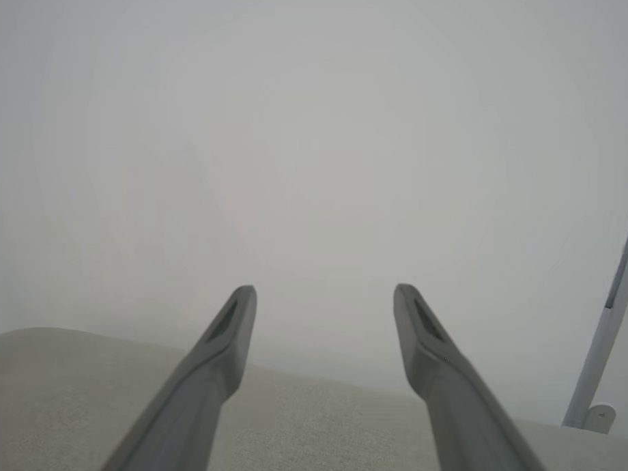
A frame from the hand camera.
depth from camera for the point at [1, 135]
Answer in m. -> 0.674 m
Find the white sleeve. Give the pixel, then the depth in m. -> not found
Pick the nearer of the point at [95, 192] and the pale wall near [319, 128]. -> the pale wall near [319, 128]
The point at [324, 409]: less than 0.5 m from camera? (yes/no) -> yes
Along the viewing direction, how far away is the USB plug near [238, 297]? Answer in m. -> no USB plug visible
